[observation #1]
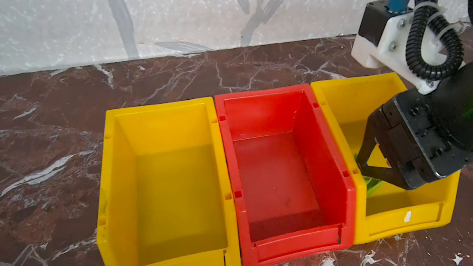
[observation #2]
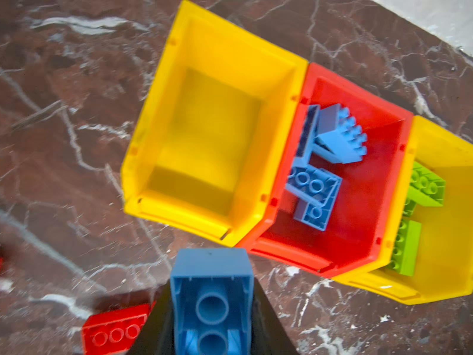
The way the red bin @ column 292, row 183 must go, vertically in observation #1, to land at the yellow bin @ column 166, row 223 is down.
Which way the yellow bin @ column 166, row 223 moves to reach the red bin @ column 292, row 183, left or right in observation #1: right.
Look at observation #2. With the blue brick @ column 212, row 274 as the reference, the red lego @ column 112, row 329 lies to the left in the picture.
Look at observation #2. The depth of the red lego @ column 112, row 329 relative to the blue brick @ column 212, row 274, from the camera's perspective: farther.
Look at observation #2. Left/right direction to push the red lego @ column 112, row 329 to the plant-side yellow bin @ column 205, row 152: right.
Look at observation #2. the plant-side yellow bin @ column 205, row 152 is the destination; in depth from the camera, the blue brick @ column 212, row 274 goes farther
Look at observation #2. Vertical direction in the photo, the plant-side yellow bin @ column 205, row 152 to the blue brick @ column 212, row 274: down.
